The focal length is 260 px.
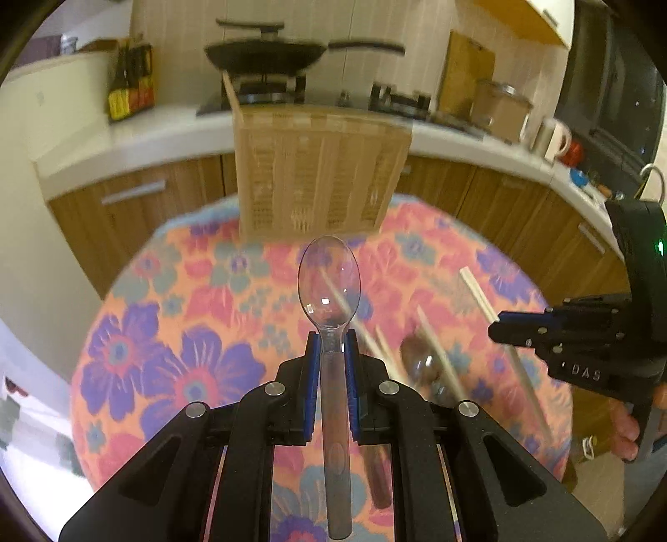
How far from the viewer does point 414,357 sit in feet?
0.715

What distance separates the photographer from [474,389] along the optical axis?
202mm

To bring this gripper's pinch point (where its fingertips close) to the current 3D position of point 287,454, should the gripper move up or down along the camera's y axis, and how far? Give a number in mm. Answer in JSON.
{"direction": "down", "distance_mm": 94}

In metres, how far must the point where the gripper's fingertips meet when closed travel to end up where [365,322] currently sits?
0.114

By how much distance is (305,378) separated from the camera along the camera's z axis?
3.32 inches

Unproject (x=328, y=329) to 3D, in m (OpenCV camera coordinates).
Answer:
(-0.002, 0.025, 0.120)

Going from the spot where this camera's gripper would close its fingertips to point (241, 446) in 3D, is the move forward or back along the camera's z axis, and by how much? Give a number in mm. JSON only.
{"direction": "back", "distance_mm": 80}

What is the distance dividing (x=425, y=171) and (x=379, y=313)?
0.417m

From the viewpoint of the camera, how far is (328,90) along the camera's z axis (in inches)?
31.21

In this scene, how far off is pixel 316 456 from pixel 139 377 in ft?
0.527

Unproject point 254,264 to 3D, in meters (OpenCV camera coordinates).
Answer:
(-0.085, -0.013, 0.270)

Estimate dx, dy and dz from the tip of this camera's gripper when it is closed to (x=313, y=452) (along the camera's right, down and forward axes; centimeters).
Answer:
(-1.4, 9.4, 2.4)

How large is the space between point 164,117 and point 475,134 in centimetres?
82.6

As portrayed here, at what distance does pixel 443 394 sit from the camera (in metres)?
0.194

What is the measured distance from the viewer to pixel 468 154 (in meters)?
0.491

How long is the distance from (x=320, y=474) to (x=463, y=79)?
4.543ft

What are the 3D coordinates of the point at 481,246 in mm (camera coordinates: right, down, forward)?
(240, -49, 365)

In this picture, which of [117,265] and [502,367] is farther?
[117,265]

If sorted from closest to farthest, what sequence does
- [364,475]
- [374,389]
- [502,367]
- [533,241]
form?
[374,389]
[364,475]
[502,367]
[533,241]

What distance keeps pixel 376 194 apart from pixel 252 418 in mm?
273

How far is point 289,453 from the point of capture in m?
0.152

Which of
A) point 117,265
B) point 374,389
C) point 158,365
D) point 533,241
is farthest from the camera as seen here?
point 533,241

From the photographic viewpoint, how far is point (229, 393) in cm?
17.5

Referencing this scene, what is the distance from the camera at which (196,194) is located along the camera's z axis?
1.291ft

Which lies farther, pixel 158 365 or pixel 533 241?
pixel 533 241

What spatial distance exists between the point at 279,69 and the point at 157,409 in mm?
654

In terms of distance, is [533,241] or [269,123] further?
[533,241]
